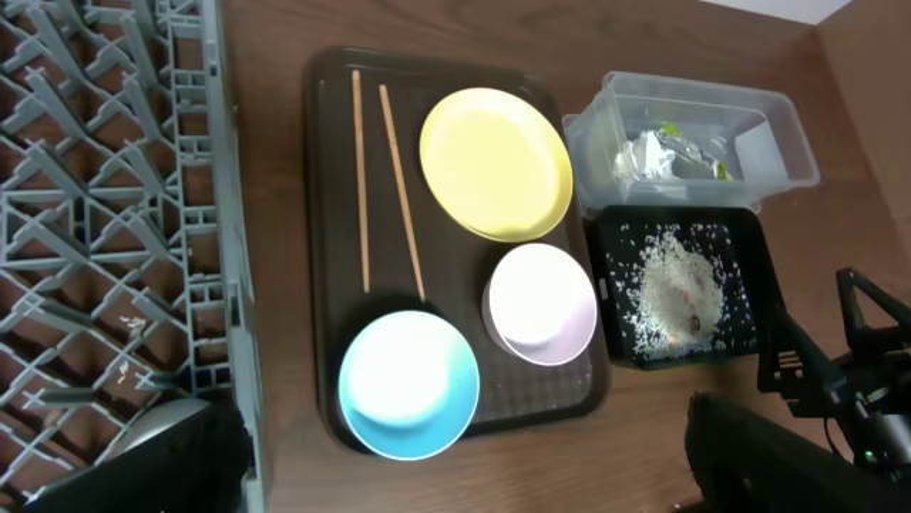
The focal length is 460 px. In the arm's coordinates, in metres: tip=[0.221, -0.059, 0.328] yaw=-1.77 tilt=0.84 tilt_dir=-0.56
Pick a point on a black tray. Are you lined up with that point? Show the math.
Black tray: pixel (533, 394)
Where the gripper would land if it went straight down: (309, 410)
Offset right in the image ≈ 0.217 m
Offset up in the image ≈ 0.018 m
Image right, in the arm's axes = (cos(yaw), sin(yaw)) = (cos(-1.77), sin(-1.77)) = (-0.198, -0.980)
Image up, in the arm's axes = (-sin(yaw), cos(yaw)) = (0.980, -0.198)
Move = offset right × image right + offset up × image up = 0.217 × (-0.198, -0.980) + 0.018 × (0.980, -0.198) = (-0.025, -0.216) m
Goal = tip + move = (0.221, -0.059) + (-0.025, -0.216) = (0.196, -0.275) m
Length of the move = √((-0.025)² + (-0.216)²) = 0.217 m
Lined up (within 0.02 m)? 0.217 ≥ 0.02, so no
